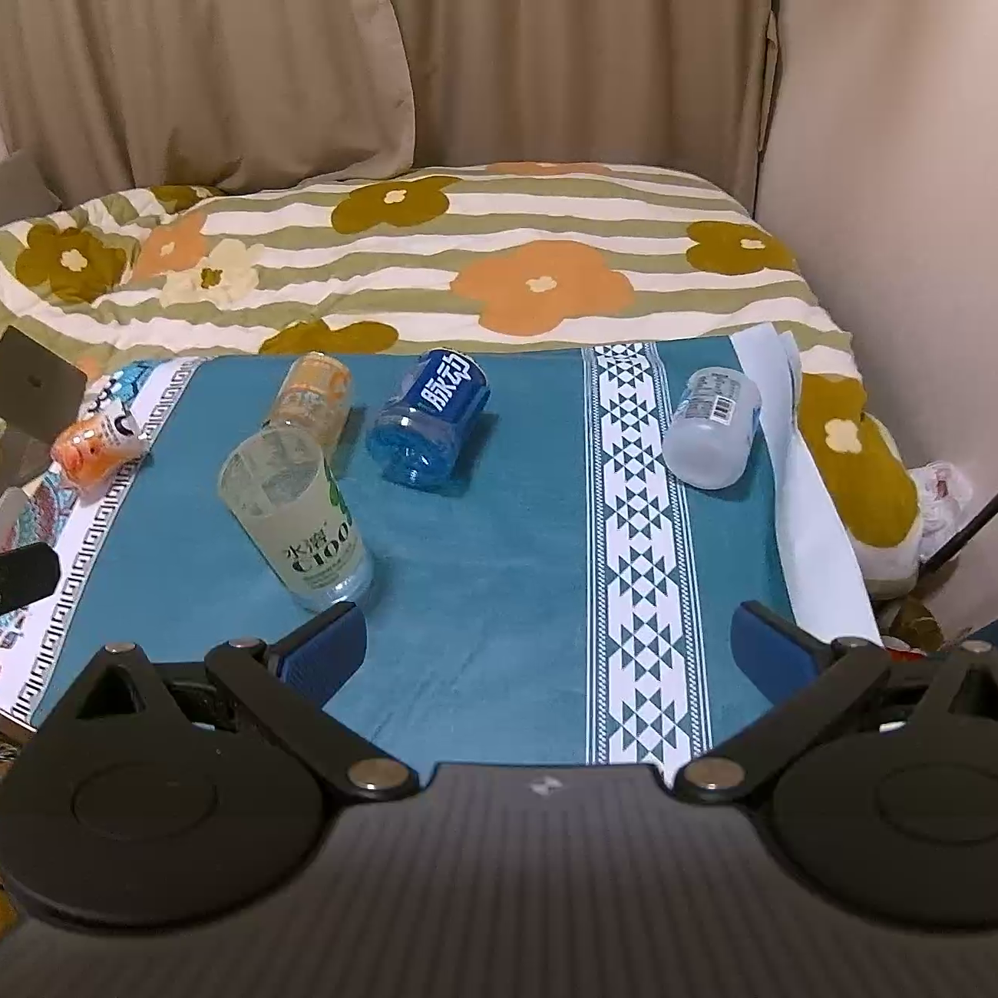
What's the z-distance of the blue cloth at (506, 553) from the camera in mm? Just the number.

372

Measure the width of the blue cup at (429, 419) from the image. I need it in mm. Just the number.

64

Would a 100 millimeters slot accommodate the white cup at (713, 438) widthwise? Reply YES or NO.

YES

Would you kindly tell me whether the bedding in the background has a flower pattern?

Yes, it does.

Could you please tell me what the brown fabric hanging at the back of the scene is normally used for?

It looks like a curtain, which is normally used to block light and give privacy.

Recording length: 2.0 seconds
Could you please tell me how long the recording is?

The recording is 2.0 seconds long.

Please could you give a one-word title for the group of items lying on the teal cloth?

Containers

